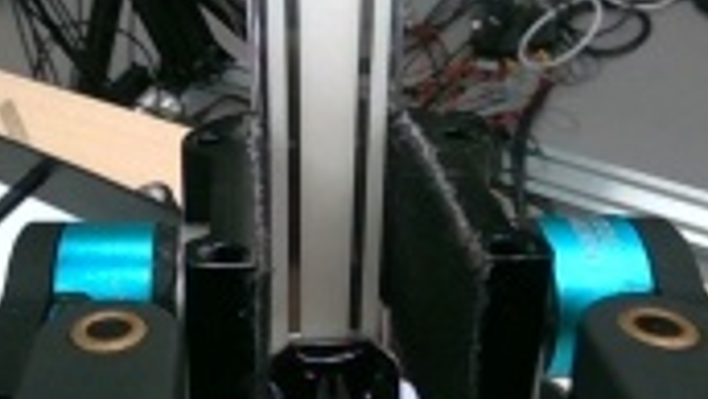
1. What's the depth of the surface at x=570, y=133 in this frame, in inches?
Approximately 50.5 in.
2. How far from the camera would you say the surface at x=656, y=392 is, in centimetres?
The camera is 6.5 cm from the surface at x=656, y=392.
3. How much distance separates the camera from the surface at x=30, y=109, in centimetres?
The surface at x=30, y=109 sits about 60.2 cm away.
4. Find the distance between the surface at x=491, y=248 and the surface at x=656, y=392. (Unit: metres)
Roughly 0.019 m.
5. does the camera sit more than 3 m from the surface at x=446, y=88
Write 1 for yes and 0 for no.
0
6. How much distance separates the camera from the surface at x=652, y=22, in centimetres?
138.0 cm from the camera.
